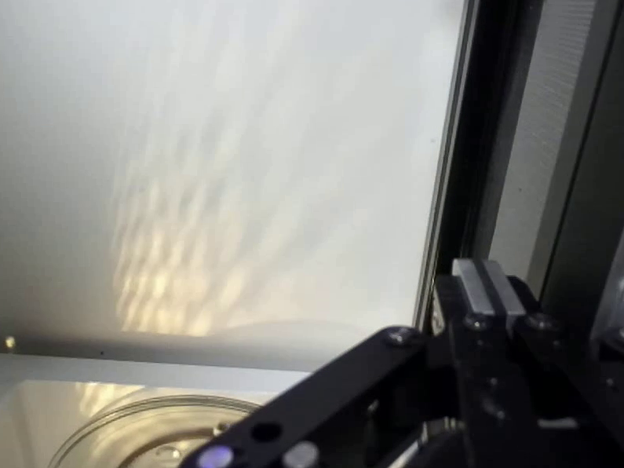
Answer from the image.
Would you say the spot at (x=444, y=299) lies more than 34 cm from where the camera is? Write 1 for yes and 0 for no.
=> 0
